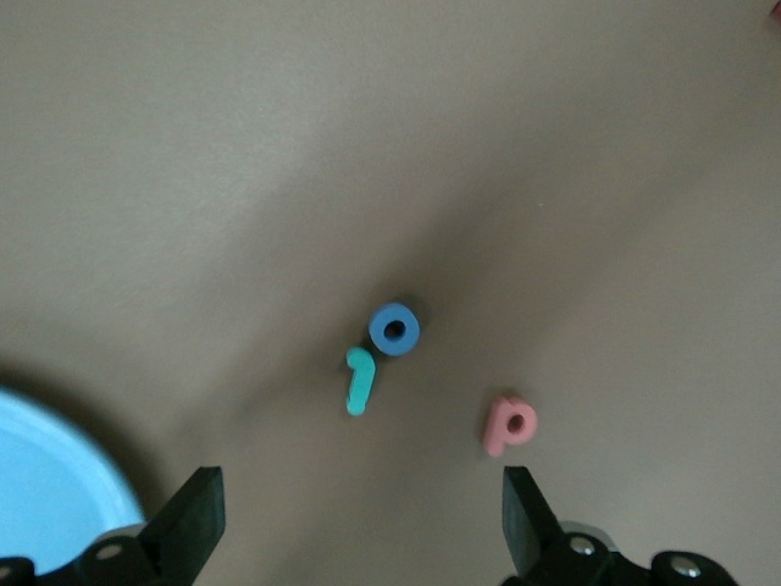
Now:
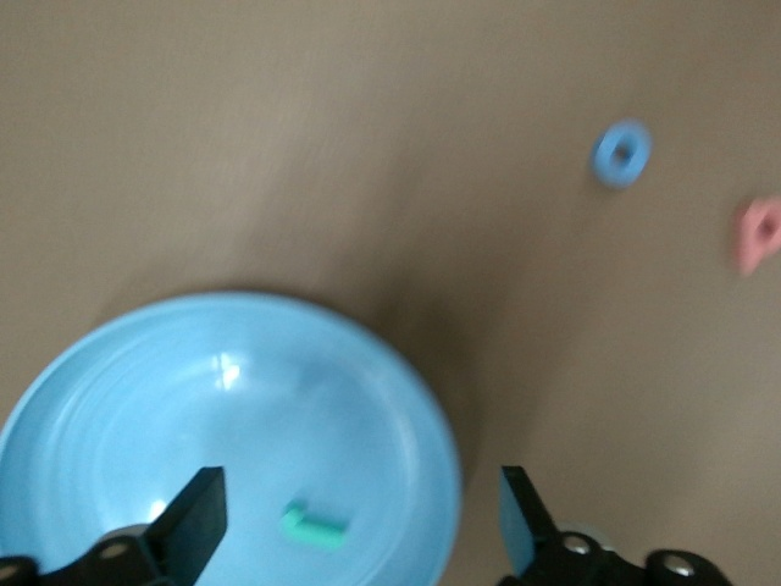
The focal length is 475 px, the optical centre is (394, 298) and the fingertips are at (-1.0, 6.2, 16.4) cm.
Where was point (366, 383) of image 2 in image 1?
[82, 479]
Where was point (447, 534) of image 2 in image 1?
out of view
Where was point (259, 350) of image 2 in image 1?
out of view
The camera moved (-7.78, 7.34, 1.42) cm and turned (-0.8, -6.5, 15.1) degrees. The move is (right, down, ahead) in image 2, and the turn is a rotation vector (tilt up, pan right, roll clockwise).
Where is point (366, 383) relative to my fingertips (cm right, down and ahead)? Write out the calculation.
Match in image 1: (82, 479)
Lens distortion: small
Without the rotation = (82, 479) rotated by (0.8, 6.5, -15.1) degrees = (207, 525)
Parallax in x = 207 - 366 = -159 px
Pixels from centre = 207 - 394 = -187 px
Depth = (focal length * move right - pixels from centre * move ahead) / parallax = (475 * (-7.78) - (-187) * 1.42) / (-159) = (-3695.5 - (-265.54)) / (-159) = -3429.96 / (-159) = 21.6 cm
Right of the camera = (x - centre x) * depth / focal length = (366 - 394) * 21.6 / 475 = -1.3 cm
Down from the camera = (y - centre y) * depth / focal length = (383 - 298) * 21.6 / 475 = 3.9 cm
Offset = (right, down, depth) - fingertips = (-1.3, 3.9, 21.6) - (-1.0, 6.2, 16.4) = (-0.3, -2.3, 5.2) cm
Would closing now pinch that exact spot? no
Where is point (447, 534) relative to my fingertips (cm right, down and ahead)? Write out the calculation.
Match in image 1: out of view, so can't triangulate
Depth ≈ 22.2 cm
Right of the camera = (x - centre x) * depth / focal length = (447 - 394) * 22.2 / 475 = 2.5 cm
Down from the camera = (y - centre y) * depth / focal length = (534 - 298) * 22.2 / 475 = 11.0 cm
Offset = (right, down, depth) - fingertips = (2.5, 11.0, 22.2) - (-1.0, 6.2, 16.4) = (3.5, 4.8, 5.8) cm
Would closing now pinch that exact spot? no
